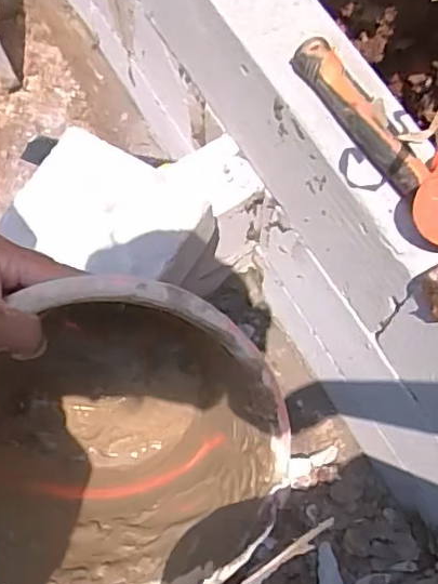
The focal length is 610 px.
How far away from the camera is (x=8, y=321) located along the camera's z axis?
0.342 m

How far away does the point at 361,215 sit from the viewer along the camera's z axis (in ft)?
2.029

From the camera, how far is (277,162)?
77.0 centimetres

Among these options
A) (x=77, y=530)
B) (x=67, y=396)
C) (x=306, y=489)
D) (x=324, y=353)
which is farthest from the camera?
(x=306, y=489)

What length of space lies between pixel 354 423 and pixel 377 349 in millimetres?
376

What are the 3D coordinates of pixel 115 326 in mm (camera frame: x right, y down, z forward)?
(-90, 30, 528)

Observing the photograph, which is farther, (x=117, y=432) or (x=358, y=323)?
(x=358, y=323)

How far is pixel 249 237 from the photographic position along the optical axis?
3.231 feet

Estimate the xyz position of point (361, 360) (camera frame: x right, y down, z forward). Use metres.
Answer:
(0.198, 0.096, 0.837)

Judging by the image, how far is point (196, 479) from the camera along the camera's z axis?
502mm

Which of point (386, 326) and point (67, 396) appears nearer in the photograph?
point (67, 396)

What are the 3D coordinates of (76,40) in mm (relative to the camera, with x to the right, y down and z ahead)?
(-328, -577, 1426)

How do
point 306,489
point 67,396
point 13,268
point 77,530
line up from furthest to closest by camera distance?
point 306,489
point 67,396
point 77,530
point 13,268

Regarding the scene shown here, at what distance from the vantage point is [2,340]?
0.340 meters

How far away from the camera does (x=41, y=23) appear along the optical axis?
59.38 inches

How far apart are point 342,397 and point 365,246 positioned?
432mm

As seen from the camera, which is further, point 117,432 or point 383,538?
point 383,538

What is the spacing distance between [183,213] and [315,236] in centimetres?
17.4

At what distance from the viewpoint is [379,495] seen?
1.070 m

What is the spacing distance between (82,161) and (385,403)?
515 millimetres

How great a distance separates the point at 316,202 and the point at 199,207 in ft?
0.448

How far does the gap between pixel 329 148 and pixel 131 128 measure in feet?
2.694

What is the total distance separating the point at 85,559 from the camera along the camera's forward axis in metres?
0.455
